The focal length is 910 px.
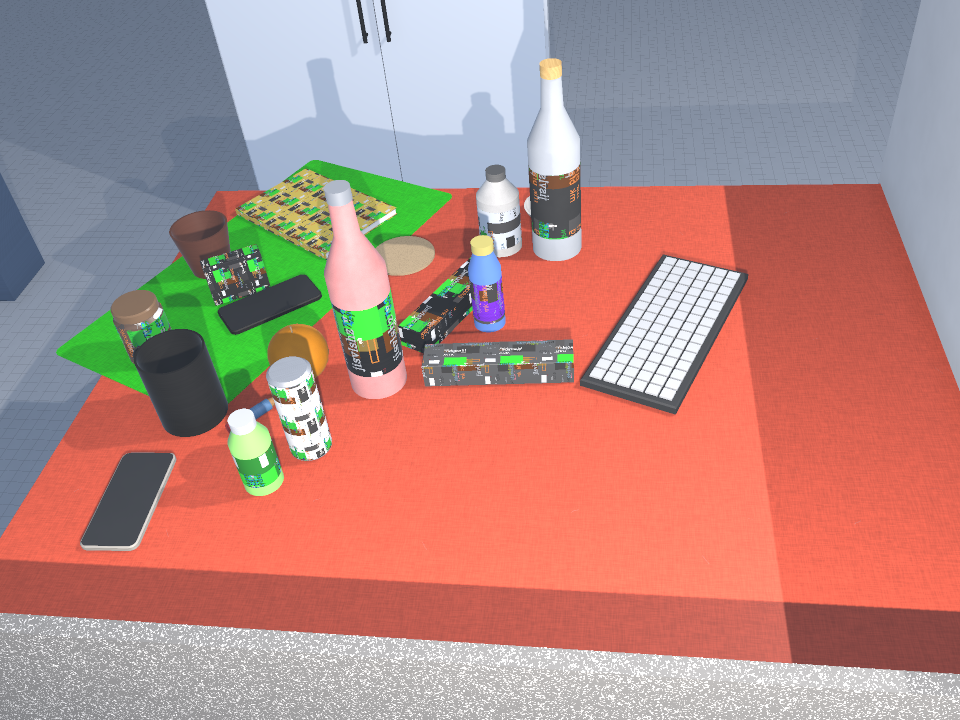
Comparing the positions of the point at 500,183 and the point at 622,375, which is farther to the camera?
the point at 500,183

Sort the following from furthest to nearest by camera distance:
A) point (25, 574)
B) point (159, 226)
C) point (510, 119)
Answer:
point (159, 226) > point (510, 119) > point (25, 574)

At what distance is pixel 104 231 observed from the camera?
2.877 m

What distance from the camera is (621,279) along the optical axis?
135.0 centimetres

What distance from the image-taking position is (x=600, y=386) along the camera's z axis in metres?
1.167

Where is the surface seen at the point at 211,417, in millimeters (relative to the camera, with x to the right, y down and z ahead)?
(-348, 75, 1177)

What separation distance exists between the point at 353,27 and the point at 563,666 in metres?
1.922

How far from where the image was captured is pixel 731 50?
3461 mm

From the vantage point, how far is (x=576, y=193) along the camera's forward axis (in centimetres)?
133.4

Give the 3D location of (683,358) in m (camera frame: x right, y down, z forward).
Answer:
(0.266, -0.002, 1.185)

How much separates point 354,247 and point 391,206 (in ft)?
1.584

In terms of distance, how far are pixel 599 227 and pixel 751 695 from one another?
0.852 m

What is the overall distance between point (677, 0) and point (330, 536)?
3.471m

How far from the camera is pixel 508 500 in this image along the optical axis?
105.6cm

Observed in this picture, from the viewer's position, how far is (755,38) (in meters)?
3.522

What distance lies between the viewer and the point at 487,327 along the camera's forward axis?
1279 mm

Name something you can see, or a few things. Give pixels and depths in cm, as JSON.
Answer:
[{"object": "phone", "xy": [128, 502], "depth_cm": 109.4}, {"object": "book", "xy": [308, 212], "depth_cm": 154.0}]

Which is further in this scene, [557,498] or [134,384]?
[134,384]
